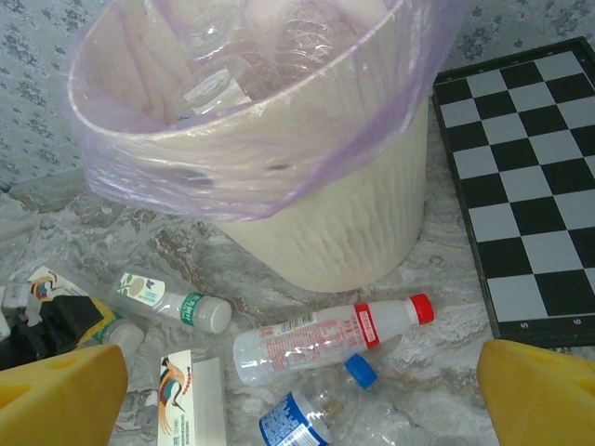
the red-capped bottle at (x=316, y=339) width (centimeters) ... 5.3
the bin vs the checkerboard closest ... bin
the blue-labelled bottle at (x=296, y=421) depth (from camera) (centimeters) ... 31.8
